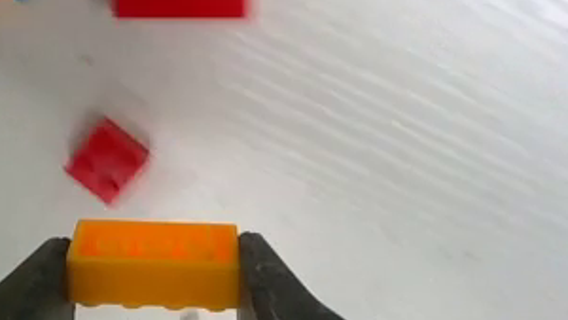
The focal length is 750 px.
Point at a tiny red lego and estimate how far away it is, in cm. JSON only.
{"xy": [110, 158], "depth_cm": 19.3}
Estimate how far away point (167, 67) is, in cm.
19.0
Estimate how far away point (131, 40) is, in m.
0.188
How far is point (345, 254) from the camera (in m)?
0.205
